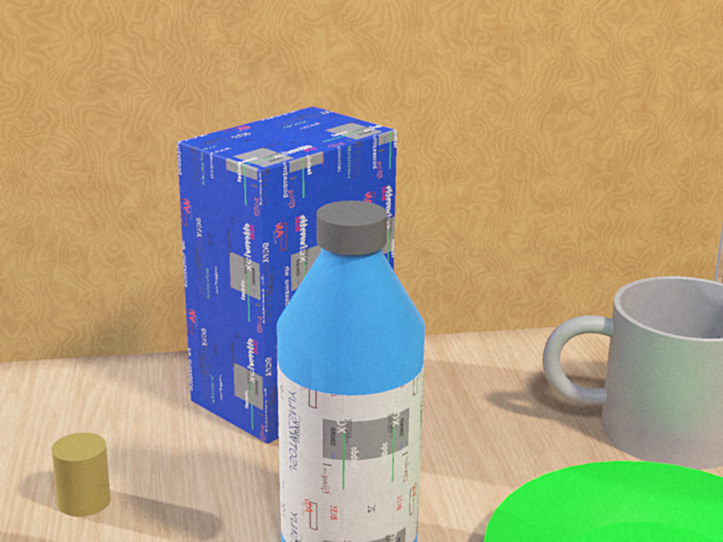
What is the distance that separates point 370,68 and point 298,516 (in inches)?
15.83

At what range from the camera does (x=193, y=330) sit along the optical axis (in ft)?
2.223

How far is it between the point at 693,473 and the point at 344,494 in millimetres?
197

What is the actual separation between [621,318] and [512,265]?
29.1 centimetres

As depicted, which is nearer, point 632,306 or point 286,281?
point 286,281

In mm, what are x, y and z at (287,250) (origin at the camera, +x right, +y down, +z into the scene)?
(-39, -11, 625)

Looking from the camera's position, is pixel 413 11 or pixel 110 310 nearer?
pixel 413 11

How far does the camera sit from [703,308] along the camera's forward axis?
68.5 cm

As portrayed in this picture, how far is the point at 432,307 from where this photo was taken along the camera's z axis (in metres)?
0.931

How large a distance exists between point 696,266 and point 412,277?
0.233m

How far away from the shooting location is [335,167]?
63.4 cm

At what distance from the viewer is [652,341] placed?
62.2 centimetres

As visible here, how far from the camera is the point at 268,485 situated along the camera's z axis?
623mm

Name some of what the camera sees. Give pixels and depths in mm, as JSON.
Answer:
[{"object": "bottle", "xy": [350, 389], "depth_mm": 501}, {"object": "cylinder", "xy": [81, 474], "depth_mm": 586}]

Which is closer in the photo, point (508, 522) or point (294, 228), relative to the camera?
point (508, 522)

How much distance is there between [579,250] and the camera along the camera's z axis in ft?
3.058

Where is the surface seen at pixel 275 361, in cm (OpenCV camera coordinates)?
(-4.7, 4.9, 64.3)

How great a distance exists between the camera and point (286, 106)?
2.780 feet
